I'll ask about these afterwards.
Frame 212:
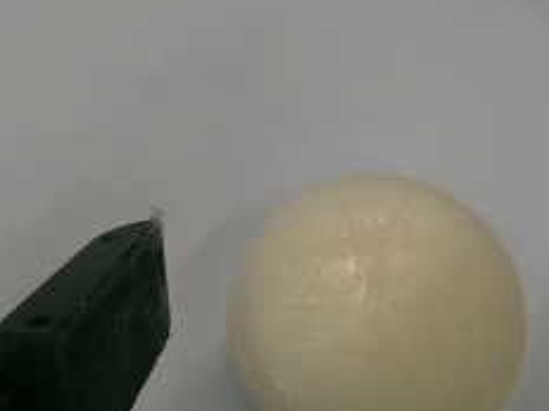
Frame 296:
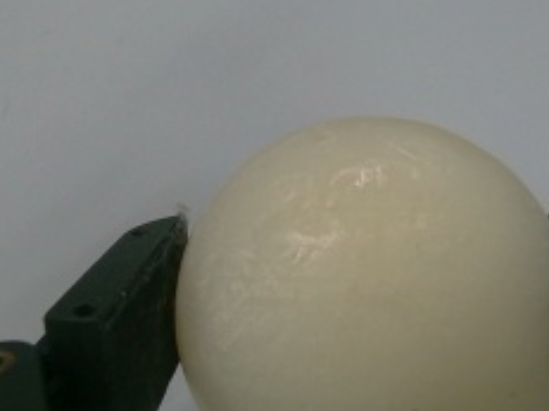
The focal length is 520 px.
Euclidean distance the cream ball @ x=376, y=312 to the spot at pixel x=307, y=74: 133 mm
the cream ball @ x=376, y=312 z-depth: 70 mm
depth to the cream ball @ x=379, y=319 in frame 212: 106 mm
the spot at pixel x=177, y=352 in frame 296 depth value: 88 mm
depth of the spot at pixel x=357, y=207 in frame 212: 118 mm
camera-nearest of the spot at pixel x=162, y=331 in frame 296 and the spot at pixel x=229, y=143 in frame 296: The spot at pixel x=162, y=331 in frame 296
